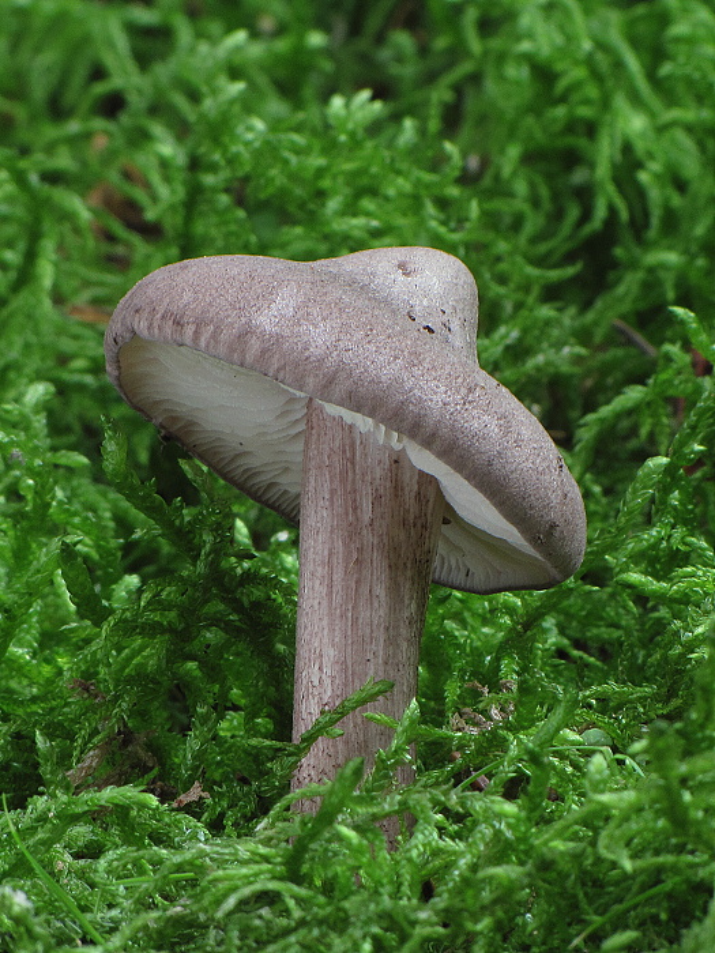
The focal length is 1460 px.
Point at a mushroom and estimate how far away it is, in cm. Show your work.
Location: (354, 448)
Endpoints: (224, 256), (452, 587)
Size in pixels = sqrt((452 - 224)**2 + (587 - 256)**2) = 402 px
Real size ~ 4.5 cm
Depth = focal length * real size / size in pixels = 1460 * 4.5 / 402 = 16.3 cm
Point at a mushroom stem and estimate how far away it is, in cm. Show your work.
Location: (358, 583)
Endpoints: (331, 776), (369, 433)
Size in pixels = sqrt((369 - 331)**2 + (776 - 433)**2) = 345 px
Real size ~ 3.9 cm
Depth = focal length * real size / size in pixels = 1460 * 3.9 / 345 = 16.5 cm
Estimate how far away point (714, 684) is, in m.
0.142
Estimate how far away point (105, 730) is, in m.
0.173
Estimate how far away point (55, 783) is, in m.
0.161
